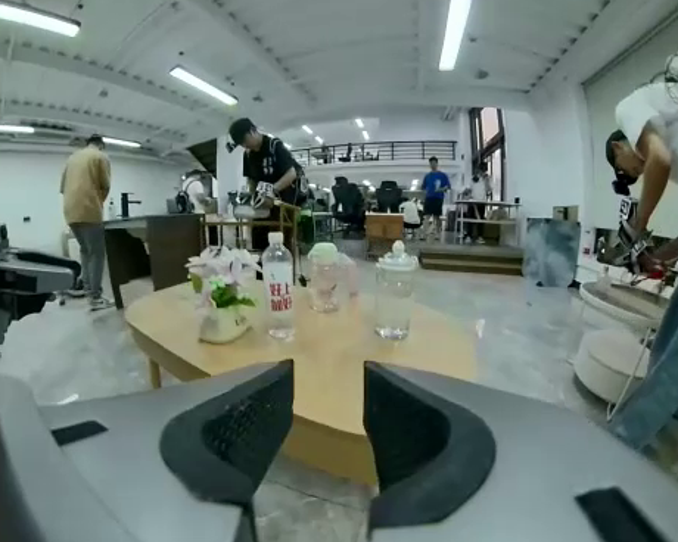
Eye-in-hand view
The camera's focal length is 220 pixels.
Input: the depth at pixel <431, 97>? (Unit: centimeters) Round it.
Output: Approximately 287cm
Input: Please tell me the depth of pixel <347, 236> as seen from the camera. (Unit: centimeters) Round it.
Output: Approximately 443cm
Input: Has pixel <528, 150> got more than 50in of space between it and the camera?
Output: Yes
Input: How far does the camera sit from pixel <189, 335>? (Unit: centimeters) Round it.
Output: Approximately 45cm
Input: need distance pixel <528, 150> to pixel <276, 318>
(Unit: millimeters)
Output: Approximately 4571mm
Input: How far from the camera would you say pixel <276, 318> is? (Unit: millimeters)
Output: Approximately 466mm
